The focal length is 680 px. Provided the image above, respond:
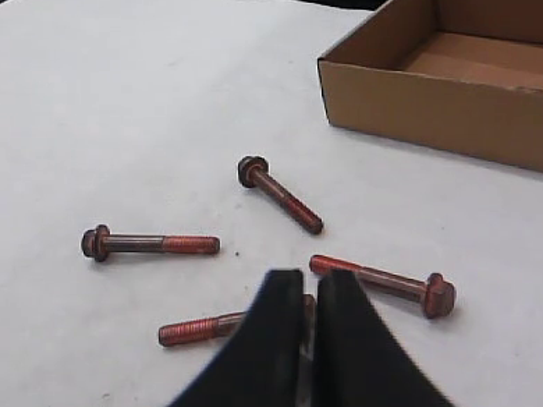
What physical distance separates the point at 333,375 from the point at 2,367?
28.4 centimetres

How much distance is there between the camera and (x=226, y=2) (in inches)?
26.10

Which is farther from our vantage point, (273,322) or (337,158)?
(337,158)

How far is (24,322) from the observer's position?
35.8 cm

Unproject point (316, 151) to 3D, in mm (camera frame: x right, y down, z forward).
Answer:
(29, -33, 427)

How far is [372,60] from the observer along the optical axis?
1.512 feet

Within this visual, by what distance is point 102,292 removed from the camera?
363 mm

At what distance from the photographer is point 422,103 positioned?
0.390 metres

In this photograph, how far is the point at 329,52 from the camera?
0.422m

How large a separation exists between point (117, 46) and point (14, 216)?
24.2 cm

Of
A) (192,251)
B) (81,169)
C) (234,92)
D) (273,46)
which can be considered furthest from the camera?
(273,46)

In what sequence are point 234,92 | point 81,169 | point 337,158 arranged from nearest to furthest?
point 337,158, point 81,169, point 234,92

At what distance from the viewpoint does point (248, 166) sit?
1.325 feet

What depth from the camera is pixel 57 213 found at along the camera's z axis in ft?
1.401

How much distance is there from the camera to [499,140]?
1.219 ft

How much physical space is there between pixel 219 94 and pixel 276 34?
0.103m

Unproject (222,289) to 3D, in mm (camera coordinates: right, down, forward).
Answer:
(-24, 42, 347)

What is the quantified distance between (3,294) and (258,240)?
0.451ft

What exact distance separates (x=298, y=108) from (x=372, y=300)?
0.192m

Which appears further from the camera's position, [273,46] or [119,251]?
[273,46]

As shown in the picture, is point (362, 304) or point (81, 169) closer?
point (362, 304)

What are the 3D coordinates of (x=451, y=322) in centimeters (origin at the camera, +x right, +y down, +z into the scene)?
(7.9, 5.2, 30.1)

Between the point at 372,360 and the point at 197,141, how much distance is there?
0.387m
